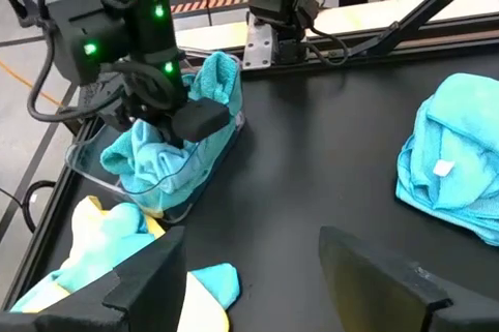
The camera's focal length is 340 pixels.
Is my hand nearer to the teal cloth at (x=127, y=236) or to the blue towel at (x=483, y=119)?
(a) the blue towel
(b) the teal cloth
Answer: b
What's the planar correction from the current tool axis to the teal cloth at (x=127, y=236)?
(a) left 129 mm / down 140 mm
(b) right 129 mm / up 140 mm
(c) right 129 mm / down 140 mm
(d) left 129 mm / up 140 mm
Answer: a
